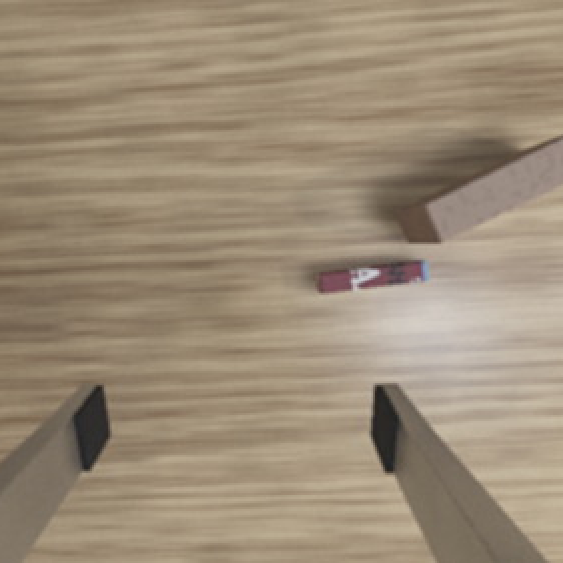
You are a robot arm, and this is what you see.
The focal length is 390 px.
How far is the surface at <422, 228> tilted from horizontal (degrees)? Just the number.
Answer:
90
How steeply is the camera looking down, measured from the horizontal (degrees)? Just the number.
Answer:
84
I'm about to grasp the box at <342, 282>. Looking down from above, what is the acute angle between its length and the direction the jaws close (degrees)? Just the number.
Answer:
6
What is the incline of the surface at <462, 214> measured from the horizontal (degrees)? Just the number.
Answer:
0
